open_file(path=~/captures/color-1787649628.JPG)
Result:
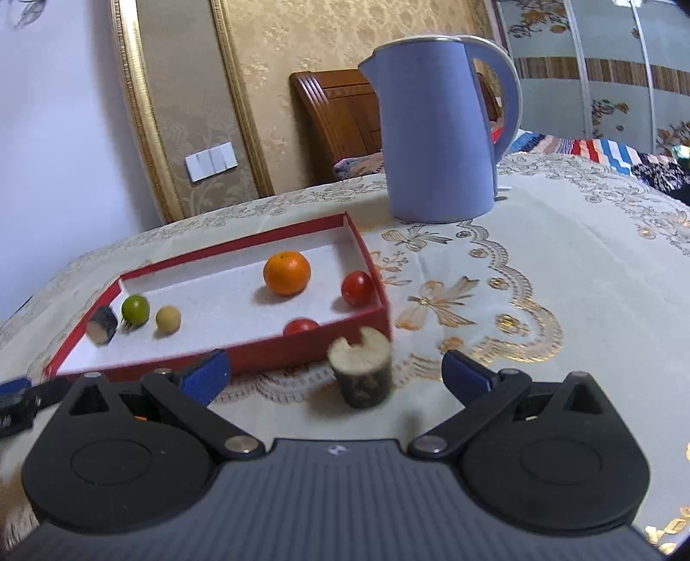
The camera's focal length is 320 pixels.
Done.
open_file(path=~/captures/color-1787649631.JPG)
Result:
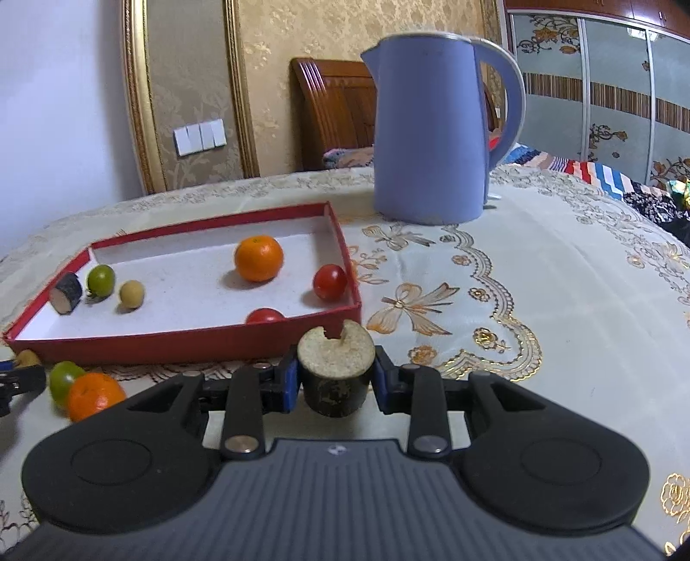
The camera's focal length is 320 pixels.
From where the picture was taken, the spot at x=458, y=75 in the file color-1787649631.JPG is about 11 inches away.
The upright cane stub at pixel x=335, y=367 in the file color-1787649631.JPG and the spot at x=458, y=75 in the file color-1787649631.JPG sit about 13 inches from each other.
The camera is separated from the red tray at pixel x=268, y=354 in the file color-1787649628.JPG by 8 inches.
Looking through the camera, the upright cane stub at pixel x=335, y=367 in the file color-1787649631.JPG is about 5 inches away.
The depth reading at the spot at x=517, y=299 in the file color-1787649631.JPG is 9 inches.
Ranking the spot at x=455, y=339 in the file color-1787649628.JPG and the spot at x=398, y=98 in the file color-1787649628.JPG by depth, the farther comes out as the spot at x=398, y=98 in the file color-1787649628.JPG.
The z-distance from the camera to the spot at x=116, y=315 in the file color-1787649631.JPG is 10 inches.
